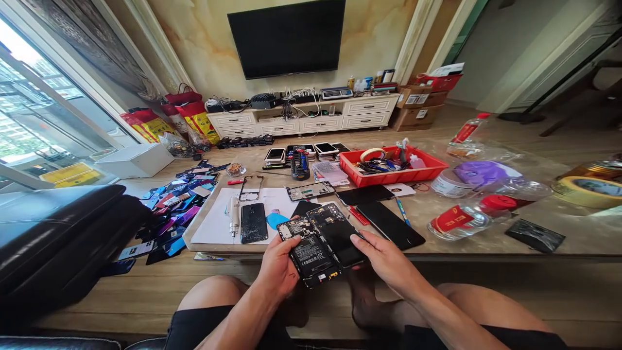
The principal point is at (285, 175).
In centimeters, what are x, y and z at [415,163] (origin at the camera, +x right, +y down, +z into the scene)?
(49.2, -5.9, 57.2)

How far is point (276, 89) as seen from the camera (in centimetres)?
175.5

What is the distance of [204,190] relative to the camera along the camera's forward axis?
3.686 feet

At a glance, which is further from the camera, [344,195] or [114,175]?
[114,175]

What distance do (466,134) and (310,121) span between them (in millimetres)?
1346

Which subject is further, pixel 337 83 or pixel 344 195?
pixel 337 83

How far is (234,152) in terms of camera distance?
1848 millimetres

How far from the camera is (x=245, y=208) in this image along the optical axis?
51.3cm

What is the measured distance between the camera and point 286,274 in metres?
0.27

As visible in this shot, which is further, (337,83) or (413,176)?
(337,83)

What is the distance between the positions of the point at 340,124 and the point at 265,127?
2.891ft

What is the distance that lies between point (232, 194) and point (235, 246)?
0.25m

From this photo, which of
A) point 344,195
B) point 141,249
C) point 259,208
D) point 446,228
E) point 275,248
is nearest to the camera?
point 275,248

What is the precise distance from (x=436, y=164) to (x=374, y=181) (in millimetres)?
230

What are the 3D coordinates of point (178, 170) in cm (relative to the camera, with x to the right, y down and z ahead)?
(-118.9, -6.4, 167.4)

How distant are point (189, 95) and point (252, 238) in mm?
2023

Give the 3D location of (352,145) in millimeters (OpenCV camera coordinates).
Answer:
(374, -224, 846)

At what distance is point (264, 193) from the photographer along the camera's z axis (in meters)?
0.57

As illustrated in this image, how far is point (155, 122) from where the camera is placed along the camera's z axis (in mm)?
1648

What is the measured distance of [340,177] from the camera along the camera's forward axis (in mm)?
573

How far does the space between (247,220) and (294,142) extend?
5.035ft

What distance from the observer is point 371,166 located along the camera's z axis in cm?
62.2

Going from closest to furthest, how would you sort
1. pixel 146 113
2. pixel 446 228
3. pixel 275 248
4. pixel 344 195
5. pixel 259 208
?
pixel 275 248, pixel 446 228, pixel 259 208, pixel 344 195, pixel 146 113
